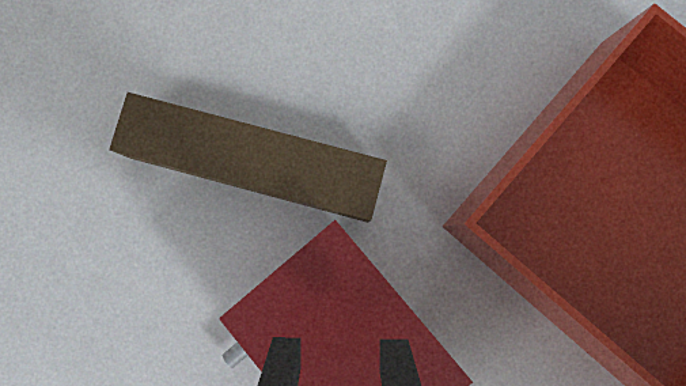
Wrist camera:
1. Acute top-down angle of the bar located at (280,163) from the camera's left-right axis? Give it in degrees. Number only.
15
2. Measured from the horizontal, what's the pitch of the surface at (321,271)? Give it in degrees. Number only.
0
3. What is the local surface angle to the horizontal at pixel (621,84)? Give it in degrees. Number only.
0
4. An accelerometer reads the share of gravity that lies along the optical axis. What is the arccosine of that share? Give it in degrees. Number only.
6
